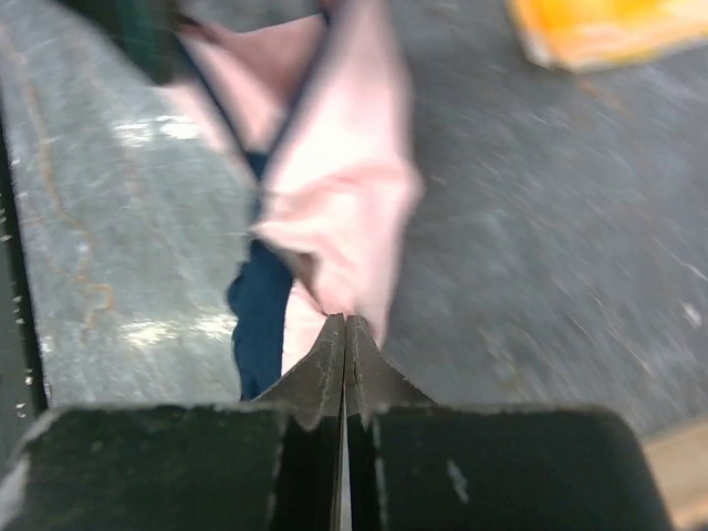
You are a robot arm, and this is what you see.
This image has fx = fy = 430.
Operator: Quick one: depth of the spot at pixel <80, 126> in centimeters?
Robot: Around 21.8 cm.
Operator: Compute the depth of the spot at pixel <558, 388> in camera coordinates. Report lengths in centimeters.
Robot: Around 23.4 cm.
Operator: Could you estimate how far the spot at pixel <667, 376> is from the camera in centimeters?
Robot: Around 23.4 cm.
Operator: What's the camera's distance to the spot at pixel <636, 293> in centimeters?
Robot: Around 22.9 cm.
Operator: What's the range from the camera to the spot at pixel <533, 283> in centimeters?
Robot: Around 22.8 cm.
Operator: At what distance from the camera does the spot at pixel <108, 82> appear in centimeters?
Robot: Around 21.6 cm.
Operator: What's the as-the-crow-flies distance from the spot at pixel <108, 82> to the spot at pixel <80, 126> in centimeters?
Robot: Around 2.7 cm.
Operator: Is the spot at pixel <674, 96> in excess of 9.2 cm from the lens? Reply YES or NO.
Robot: YES.
